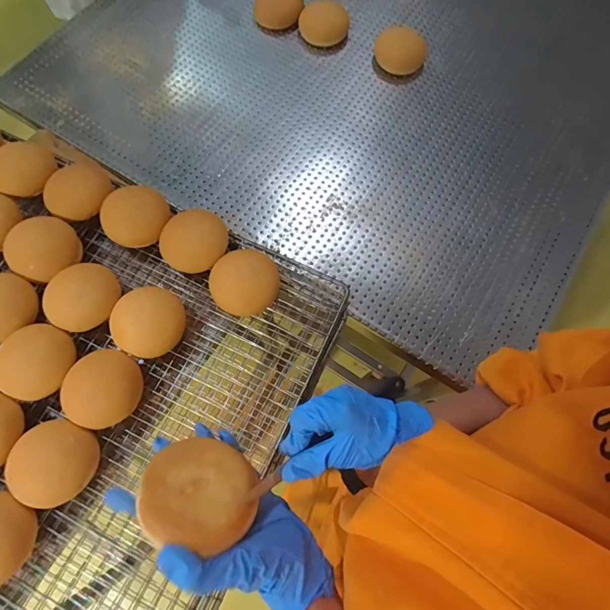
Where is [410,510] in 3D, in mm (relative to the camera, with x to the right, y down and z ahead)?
(65, 126, 235)

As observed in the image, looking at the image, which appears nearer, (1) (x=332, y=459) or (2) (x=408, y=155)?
(1) (x=332, y=459)

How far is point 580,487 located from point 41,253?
25.53 inches

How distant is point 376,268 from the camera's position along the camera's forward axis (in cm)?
62.1

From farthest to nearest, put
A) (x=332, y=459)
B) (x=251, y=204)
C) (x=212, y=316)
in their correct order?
1. (x=251, y=204)
2. (x=212, y=316)
3. (x=332, y=459)

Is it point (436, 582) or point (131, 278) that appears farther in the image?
point (131, 278)

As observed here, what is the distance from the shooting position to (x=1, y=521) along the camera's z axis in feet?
1.514

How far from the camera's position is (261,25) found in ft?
2.668

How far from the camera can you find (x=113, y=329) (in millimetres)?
509

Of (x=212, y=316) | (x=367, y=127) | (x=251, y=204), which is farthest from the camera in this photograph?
(x=367, y=127)

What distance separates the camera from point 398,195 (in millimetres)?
675

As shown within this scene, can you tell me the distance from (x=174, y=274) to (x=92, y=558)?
381 mm

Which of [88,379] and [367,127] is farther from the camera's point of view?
[367,127]

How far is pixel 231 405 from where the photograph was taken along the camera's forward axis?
1.735 ft

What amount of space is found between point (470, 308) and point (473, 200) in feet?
0.670

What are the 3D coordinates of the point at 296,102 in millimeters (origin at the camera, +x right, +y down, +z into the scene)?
(-17, -396, 750)

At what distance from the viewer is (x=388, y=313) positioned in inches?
23.19

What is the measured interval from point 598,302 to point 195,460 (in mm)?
1614

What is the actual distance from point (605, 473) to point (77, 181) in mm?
696

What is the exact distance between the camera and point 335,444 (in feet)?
1.074

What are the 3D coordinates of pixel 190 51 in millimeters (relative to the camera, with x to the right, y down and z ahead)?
(-234, -516, 782)

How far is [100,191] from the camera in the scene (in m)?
0.599

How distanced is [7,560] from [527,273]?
0.803 meters
